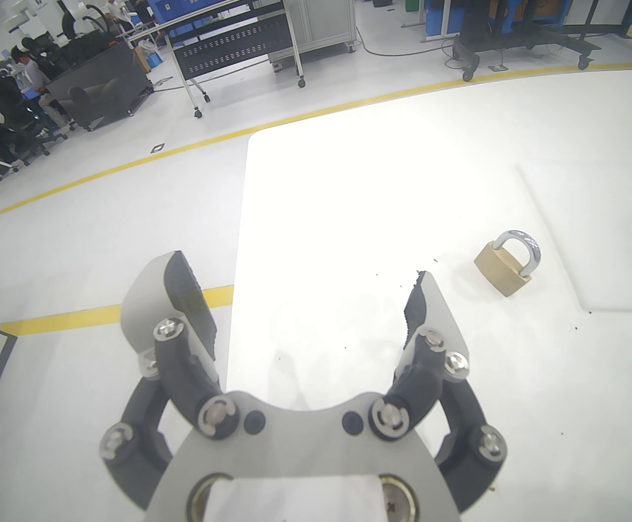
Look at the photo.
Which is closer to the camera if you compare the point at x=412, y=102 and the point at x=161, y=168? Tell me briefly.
The point at x=412, y=102, I think.

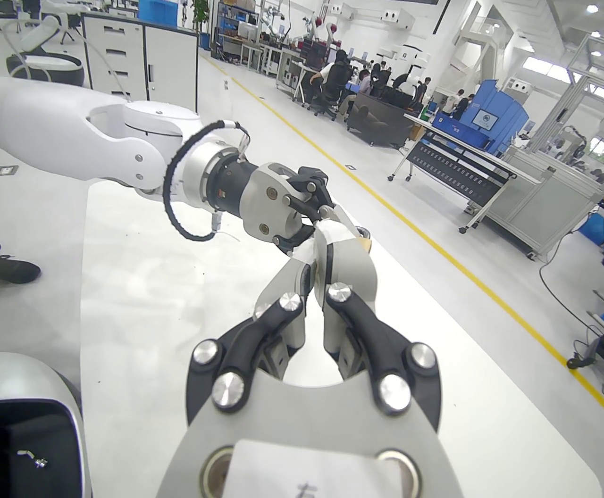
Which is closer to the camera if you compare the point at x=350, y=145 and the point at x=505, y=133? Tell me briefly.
The point at x=350, y=145, I think.

